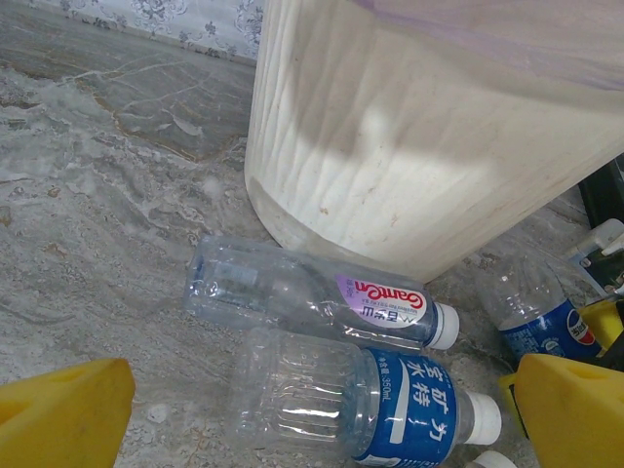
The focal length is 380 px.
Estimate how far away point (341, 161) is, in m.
0.204
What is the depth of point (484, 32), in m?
0.121
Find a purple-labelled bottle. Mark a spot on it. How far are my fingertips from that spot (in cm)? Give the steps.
Where the fingertips would meet: pixel (322, 378), depth ≈ 9.3 cm
Purple-labelled bottle: pixel (322, 297), depth ≈ 23.2 cm
Ahead = object depth - fingertip depth = 23.2 - 9.3 = 13.9 cm
Right of the fingertips ≈ 0.2 cm
Down from the fingertips ≈ 0.3 cm
Distance = sqrt(ahead^2 + right^2 + down^2) = sqrt(13.9^2 + 0.2^2 + 0.3^2) = 13.9 cm
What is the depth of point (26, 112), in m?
0.299
